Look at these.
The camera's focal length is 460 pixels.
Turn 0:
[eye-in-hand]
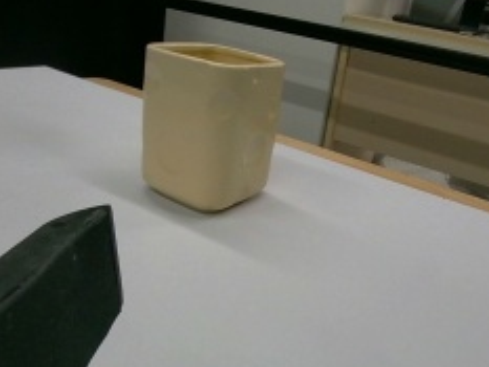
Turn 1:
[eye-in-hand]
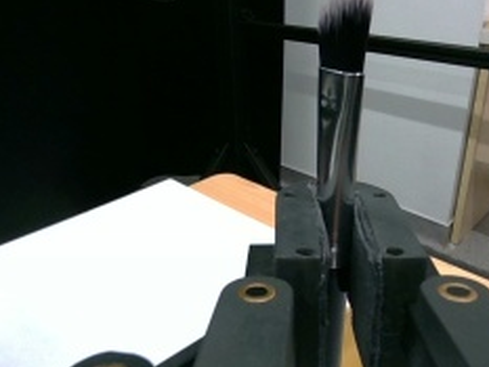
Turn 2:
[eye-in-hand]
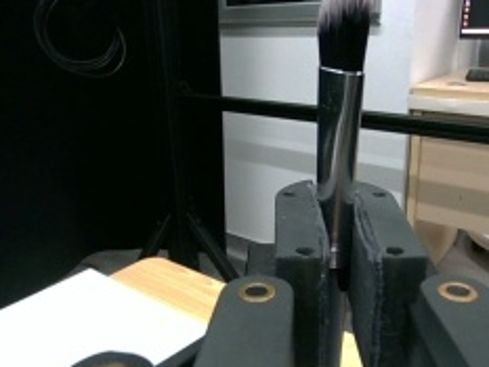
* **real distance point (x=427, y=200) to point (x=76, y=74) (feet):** 3.8
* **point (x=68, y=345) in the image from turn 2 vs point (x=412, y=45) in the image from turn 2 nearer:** point (x=68, y=345) in the image from turn 2
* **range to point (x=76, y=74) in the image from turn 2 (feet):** 4.8
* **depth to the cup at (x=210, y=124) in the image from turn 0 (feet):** 1.0
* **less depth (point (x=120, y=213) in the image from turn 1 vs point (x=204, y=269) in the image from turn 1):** point (x=204, y=269) in the image from turn 1
